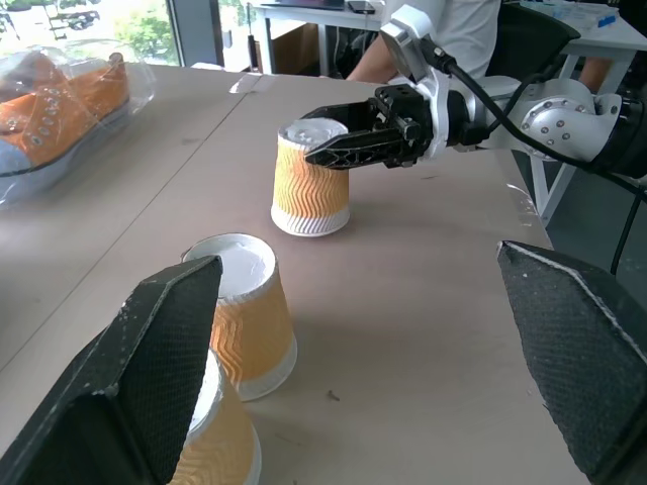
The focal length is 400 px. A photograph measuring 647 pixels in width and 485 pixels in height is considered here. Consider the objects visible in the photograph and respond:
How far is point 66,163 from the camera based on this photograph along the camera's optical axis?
0.399m

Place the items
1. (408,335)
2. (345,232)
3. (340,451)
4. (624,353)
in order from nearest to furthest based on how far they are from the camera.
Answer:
(624,353) → (340,451) → (408,335) → (345,232)

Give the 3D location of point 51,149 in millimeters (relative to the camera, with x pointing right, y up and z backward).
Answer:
(-264, 93, -378)

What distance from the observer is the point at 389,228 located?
14.59 inches

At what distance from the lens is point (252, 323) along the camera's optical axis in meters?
0.212

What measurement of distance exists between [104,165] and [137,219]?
0.119 m

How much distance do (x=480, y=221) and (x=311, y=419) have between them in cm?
24.6

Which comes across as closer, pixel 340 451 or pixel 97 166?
pixel 340 451

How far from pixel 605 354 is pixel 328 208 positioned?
0.275 metres

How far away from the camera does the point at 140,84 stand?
528mm

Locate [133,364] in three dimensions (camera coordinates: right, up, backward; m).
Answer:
(-0.029, -0.018, -0.060)

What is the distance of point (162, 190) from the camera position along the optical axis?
0.412 m

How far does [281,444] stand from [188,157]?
0.349 meters

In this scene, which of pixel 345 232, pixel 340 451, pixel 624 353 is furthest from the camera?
pixel 345 232

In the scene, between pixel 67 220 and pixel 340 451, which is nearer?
pixel 340 451

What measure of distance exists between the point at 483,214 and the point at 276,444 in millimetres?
283

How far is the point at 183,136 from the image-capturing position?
50.2 cm

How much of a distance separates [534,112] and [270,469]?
0.305 metres

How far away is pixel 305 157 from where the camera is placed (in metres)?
0.293

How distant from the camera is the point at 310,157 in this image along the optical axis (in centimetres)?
29.0

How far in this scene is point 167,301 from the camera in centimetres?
7.0

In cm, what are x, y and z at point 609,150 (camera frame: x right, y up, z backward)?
(21.2, 7.1, -29.5)

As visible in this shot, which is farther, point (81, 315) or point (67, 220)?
point (67, 220)
